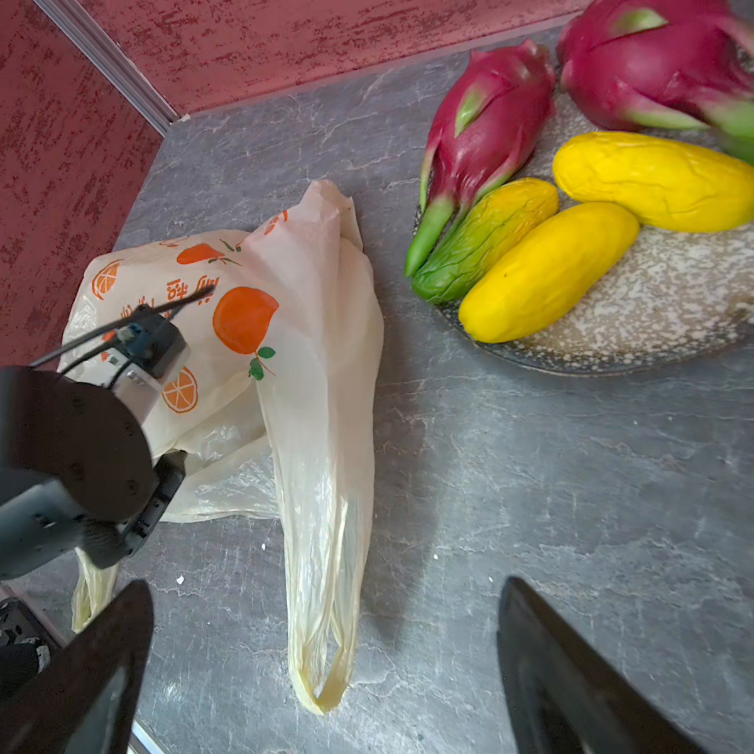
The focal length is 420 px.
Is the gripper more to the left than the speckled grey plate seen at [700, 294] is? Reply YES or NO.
YES
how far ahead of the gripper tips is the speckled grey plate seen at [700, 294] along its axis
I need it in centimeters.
20.6 cm
